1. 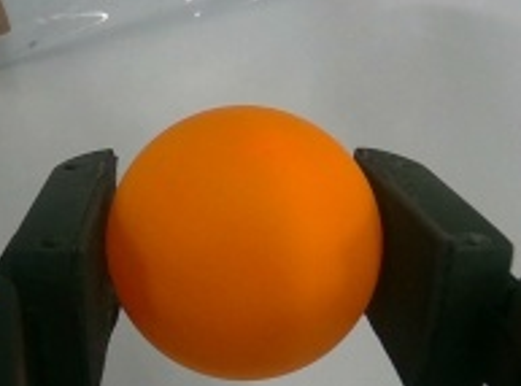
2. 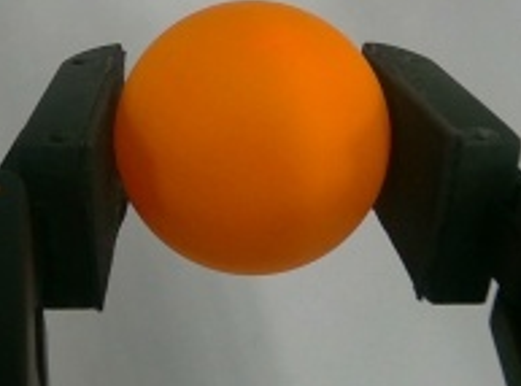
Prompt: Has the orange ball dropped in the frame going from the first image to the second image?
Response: No

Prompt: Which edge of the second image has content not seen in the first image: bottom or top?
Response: Bottom

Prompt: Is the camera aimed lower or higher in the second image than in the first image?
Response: Lower

